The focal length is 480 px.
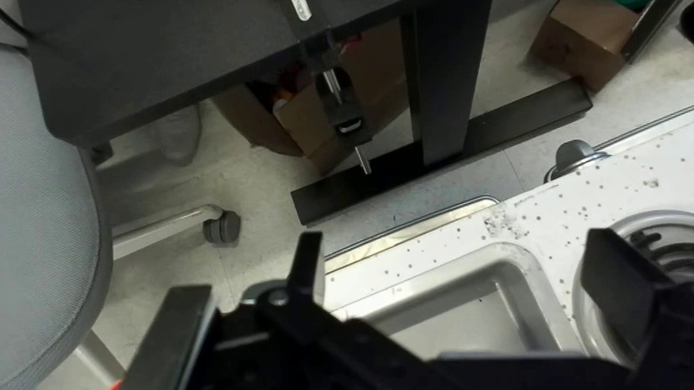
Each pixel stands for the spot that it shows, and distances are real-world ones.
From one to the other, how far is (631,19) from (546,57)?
6.73 inches

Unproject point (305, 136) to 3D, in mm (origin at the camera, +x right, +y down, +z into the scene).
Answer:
(-69, -98, 808)

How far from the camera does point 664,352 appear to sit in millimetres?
86

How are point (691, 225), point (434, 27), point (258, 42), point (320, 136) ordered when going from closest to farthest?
point (258, 42), point (691, 225), point (434, 27), point (320, 136)

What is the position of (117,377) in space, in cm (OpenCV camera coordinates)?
(-38.2, 30.5, 82.7)

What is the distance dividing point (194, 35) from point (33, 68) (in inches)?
4.08

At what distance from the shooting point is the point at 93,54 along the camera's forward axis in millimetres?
293

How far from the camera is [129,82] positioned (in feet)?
0.930

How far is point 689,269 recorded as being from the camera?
310 mm

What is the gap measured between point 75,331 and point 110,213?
0.556 m

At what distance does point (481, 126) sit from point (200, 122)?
594mm

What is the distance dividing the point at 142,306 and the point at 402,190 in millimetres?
570

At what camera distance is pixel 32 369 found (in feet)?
1.755

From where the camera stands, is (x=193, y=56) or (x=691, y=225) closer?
(x=193, y=56)

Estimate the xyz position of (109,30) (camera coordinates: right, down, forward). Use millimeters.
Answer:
(-141, -98, 294)

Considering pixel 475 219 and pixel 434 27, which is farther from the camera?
pixel 434 27

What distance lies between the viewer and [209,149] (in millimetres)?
1040

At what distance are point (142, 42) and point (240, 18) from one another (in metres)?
0.060

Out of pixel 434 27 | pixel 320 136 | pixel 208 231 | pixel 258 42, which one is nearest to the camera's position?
pixel 258 42

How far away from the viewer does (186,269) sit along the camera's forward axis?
992 millimetres

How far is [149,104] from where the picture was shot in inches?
10.94

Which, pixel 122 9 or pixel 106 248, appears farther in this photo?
pixel 106 248

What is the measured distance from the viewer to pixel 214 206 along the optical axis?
0.950 meters
